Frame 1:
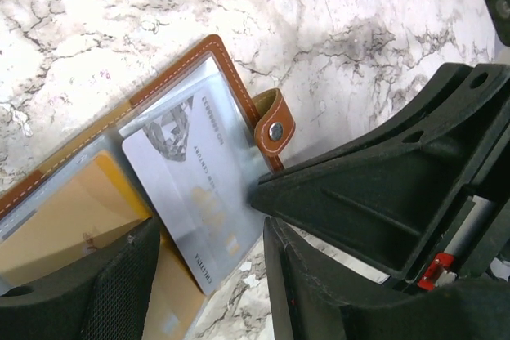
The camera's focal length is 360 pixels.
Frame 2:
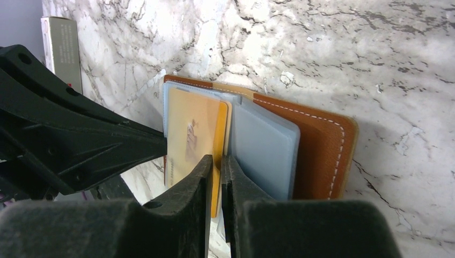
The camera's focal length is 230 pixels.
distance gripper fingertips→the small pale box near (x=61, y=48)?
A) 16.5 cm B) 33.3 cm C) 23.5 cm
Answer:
B
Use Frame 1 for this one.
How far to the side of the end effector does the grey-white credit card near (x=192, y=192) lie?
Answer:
left by 0.9 cm
